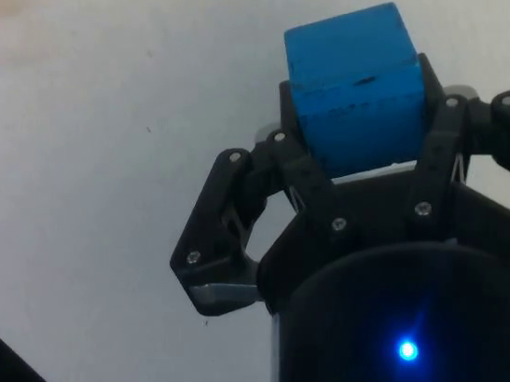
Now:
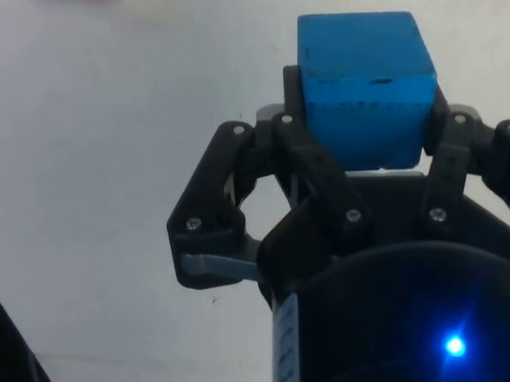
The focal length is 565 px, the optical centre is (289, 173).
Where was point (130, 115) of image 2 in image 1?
[44, 149]
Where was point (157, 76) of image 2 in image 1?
[51, 106]
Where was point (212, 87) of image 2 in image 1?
[106, 104]
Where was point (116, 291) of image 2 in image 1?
[108, 325]
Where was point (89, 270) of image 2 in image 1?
[76, 308]
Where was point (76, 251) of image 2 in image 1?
[56, 291]
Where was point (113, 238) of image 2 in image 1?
[83, 272]
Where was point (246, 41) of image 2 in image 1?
[117, 50]
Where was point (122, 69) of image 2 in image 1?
[17, 106]
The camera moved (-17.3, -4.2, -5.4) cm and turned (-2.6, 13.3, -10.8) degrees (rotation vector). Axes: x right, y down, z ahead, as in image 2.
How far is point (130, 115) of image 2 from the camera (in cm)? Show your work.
Same point in image 1: (44, 149)
Lens distortion: small
Without the rotation = (44, 149) rotated by (2.6, -13.3, 10.8) degrees = (-120, 52)
Shift in x = -120 - 130 = -250 px
Pixels from centre = -120 - 289 = -409 px
Depth = (focal length * move right - pixels from centre * move ahead) / shift = (565 * (-17.3) - (-409) * (-5.4)) / (-250) = (-9774.5 - 2208.6) / (-250) = -11983.1 / (-250) = 47.9 cm
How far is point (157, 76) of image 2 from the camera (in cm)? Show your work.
Same point in image 1: (51, 106)
Lens distortion: small
Without the rotation = (51, 106) rotated by (2.6, -13.3, 10.8) degrees = (-103, 5)
Shift in x = -103 - 157 = -260 px
Pixels from centre = -103 - 289 = -392 px
Depth = (focal length * move right - pixels from centre * move ahead) / shift = (565 * (-17.3) - (-392) * (-5.4)) / (-260) = (-9774.5 - 2116.8) / (-260) = -11891.3 / (-260) = 45.7 cm
